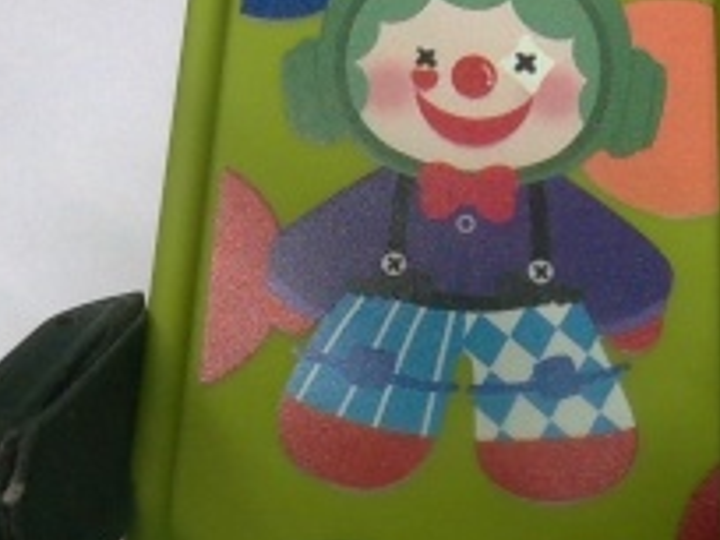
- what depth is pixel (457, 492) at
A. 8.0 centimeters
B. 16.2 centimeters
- A
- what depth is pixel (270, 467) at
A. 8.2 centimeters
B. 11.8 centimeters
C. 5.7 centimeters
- A
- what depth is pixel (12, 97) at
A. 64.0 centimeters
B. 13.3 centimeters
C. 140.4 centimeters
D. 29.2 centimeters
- D
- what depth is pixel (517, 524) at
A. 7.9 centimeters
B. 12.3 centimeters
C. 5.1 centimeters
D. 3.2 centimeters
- A
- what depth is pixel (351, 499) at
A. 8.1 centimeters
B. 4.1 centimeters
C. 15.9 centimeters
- A
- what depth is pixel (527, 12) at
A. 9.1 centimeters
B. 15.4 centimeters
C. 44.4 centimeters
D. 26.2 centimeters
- A
